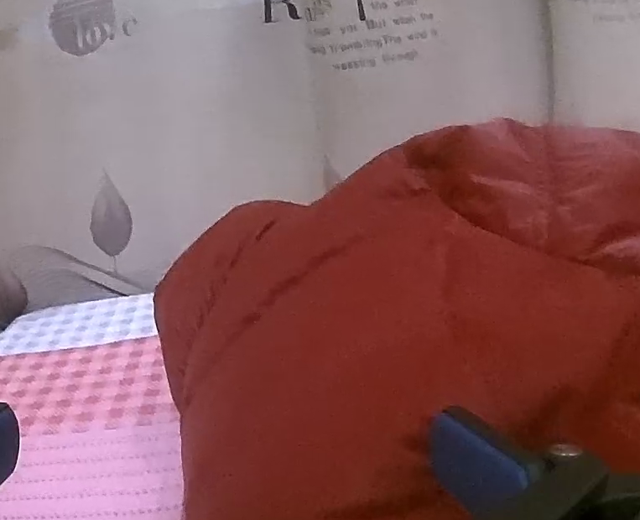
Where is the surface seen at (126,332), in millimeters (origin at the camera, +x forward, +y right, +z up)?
(610, -194, -73)

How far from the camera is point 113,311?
666 millimetres

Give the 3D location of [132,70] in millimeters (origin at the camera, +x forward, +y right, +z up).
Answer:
(590, -184, 191)

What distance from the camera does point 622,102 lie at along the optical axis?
0.561 meters

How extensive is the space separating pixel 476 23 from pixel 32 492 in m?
0.536

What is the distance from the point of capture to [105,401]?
48.9 cm

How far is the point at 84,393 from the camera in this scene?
50.2cm

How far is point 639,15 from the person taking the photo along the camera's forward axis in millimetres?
524

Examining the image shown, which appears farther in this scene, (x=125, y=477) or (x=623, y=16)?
(x=623, y=16)

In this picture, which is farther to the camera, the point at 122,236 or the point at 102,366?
the point at 122,236

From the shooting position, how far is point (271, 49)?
0.576m

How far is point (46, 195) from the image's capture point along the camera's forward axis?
63.8 cm

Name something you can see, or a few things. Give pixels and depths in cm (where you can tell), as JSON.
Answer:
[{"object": "red padded jacket", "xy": [504, 340]}, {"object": "pink checked bed", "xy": [68, 415], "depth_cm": 47.0}]

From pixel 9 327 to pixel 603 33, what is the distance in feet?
2.359

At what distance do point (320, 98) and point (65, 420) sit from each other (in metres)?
0.360

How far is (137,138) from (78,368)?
0.788 ft

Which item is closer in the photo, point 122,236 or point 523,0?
point 523,0

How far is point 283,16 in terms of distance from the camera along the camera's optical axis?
22.16 inches
